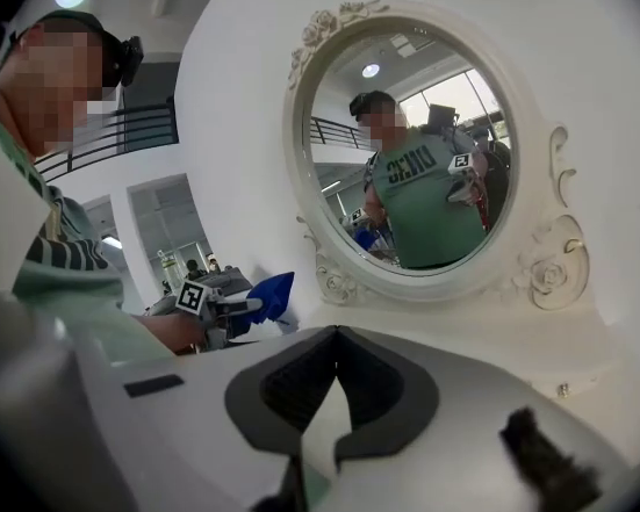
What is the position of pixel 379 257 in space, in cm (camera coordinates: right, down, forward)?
(15.3, 0.4, 43.8)

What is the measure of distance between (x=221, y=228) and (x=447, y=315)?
145.6 cm

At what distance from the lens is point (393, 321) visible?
1.324ft

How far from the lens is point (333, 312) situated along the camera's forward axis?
553mm

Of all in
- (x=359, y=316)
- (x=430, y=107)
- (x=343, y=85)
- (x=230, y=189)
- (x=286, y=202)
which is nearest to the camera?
(x=430, y=107)

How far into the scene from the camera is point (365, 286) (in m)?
0.46

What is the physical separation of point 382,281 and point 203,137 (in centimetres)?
149.9

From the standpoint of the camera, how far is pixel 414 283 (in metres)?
0.36

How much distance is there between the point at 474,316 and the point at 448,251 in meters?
0.15

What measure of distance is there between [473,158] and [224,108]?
1103 mm

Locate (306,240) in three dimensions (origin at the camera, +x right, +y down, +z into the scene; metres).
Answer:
(-0.047, -0.051, 0.592)

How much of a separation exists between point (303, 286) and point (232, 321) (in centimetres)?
37.5

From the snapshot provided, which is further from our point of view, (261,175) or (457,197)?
(261,175)

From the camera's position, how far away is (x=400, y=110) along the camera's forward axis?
26.3 cm

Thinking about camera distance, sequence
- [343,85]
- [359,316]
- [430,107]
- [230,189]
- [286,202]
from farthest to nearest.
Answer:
[230,189]
[286,202]
[359,316]
[343,85]
[430,107]

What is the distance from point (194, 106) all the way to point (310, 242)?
5.461ft

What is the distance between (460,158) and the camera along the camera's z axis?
0.740 ft

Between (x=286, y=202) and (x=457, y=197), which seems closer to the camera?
(x=457, y=197)

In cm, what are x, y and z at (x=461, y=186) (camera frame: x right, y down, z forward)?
(25.5, -12.3, 24.4)

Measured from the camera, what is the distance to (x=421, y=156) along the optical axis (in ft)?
0.91

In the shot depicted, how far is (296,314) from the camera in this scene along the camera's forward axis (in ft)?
2.90

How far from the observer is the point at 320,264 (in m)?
0.55

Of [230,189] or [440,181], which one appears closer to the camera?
[440,181]
